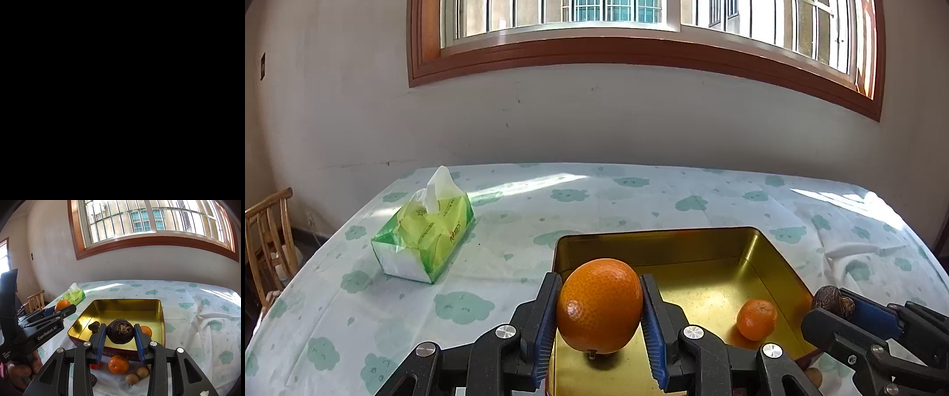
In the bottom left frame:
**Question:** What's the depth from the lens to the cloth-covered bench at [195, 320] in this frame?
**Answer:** That's 19.8cm.

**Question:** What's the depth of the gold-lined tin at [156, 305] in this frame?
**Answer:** That's 27.7cm.

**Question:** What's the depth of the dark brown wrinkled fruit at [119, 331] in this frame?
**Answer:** That's 10.5cm.

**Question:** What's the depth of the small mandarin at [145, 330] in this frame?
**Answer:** That's 20.2cm.

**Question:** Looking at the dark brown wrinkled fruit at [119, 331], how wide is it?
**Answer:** It measures about 3.3cm.

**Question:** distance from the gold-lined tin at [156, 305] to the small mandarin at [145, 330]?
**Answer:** Around 10.9cm, point to point.

